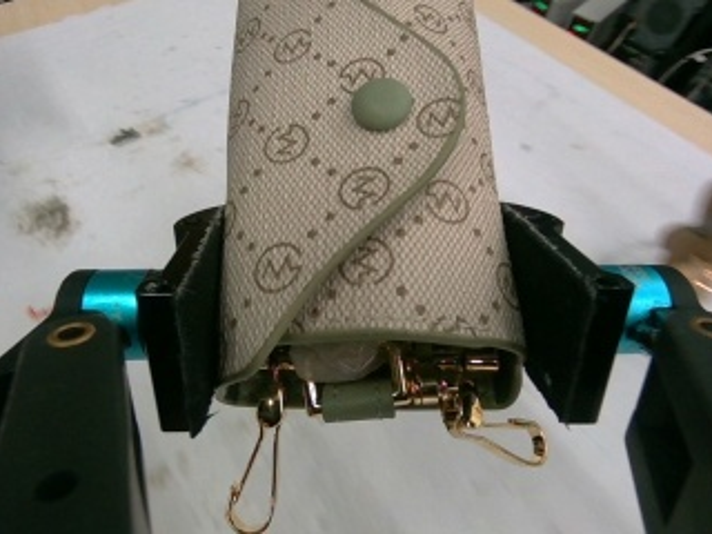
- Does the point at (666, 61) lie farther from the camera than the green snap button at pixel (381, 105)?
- Yes
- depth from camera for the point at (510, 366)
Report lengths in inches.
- Around 3.6 inches
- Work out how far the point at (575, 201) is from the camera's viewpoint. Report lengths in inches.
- Around 10.7 inches
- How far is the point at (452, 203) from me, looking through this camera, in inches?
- Around 3.5 inches
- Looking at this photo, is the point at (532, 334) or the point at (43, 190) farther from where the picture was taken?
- The point at (43, 190)
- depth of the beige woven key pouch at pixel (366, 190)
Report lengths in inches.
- Around 3.4 inches
